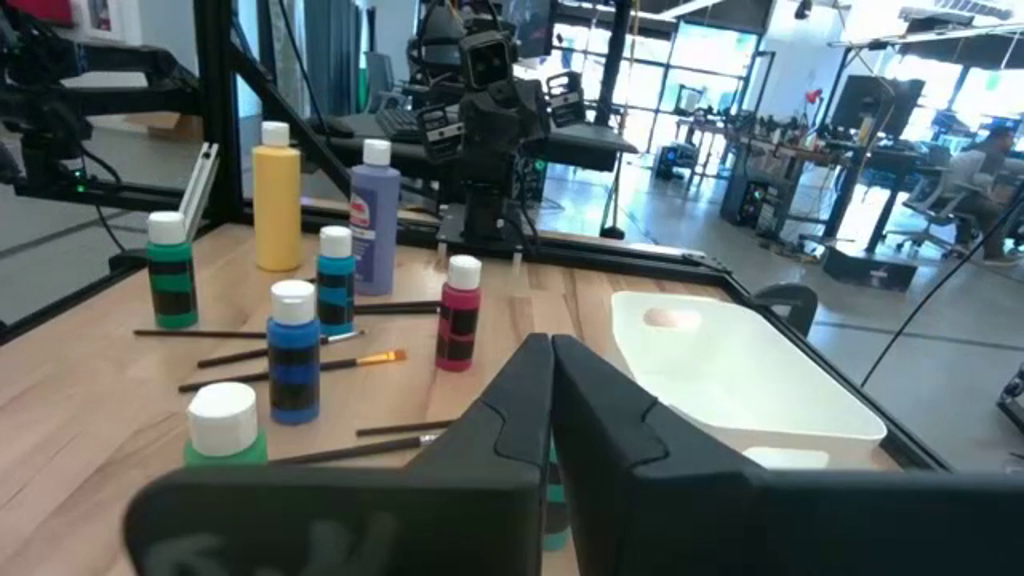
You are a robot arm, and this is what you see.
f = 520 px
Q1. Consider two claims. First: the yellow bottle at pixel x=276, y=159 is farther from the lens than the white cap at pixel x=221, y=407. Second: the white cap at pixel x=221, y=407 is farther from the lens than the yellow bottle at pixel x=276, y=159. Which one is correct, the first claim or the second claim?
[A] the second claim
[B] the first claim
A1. [B] the first claim

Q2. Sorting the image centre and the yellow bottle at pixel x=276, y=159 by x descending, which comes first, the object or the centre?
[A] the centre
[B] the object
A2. [A] the centre

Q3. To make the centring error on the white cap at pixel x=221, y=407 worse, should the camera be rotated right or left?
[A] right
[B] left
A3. [A] right

